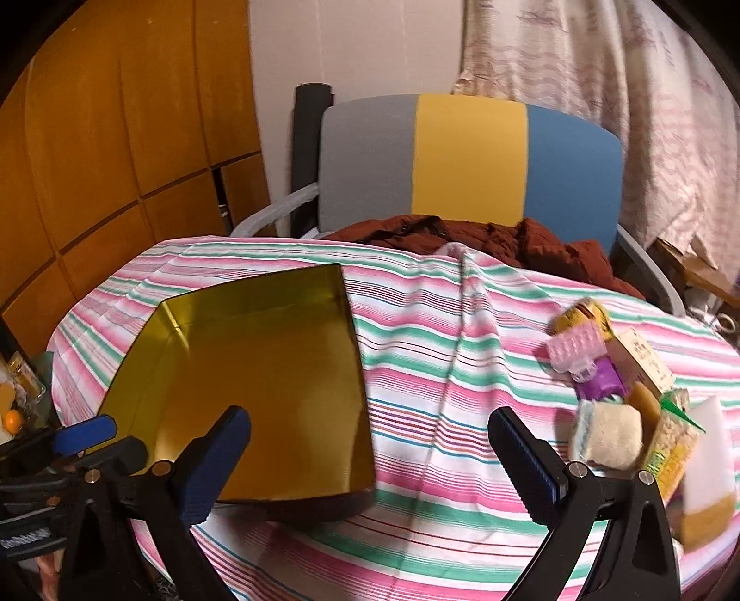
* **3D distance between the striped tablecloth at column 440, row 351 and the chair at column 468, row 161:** 30.4in.
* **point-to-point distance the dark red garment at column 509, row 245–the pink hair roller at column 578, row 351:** 20.6in.
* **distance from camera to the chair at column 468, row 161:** 30.4in.
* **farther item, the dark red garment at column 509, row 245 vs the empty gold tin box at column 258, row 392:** The dark red garment.
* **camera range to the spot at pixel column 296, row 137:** 40.1in.
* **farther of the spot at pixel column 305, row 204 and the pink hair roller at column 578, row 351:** The spot at pixel column 305, row 204.
